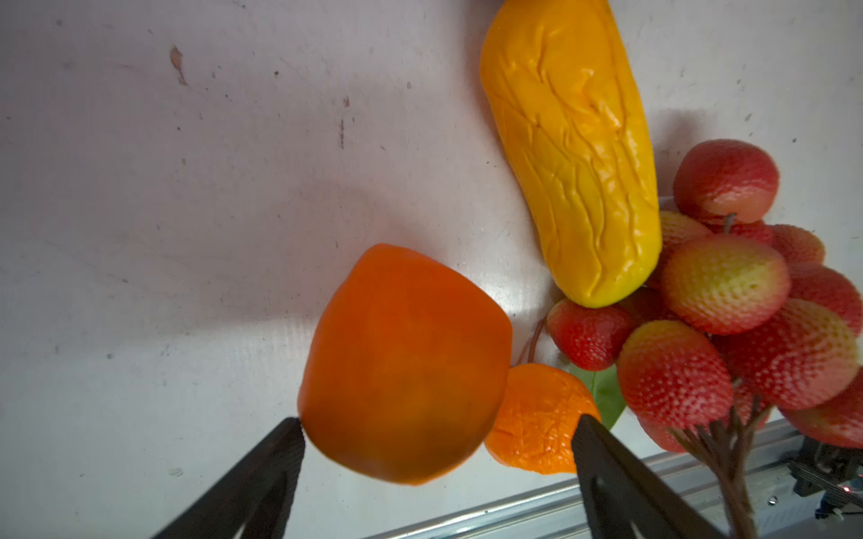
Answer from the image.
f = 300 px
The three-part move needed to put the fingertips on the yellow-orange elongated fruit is 2.1 in right, 2.8 in up and 2.2 in forward.
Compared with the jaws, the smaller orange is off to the right.
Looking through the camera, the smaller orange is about 5.1 in away.
